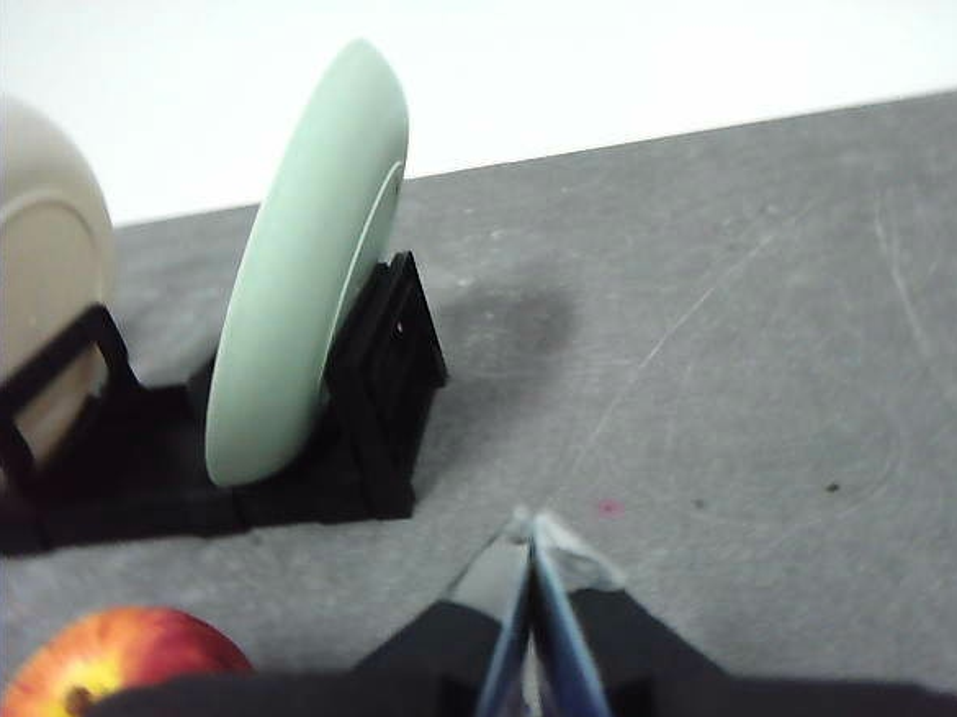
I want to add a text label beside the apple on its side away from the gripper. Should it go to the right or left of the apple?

left

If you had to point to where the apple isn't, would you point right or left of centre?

right

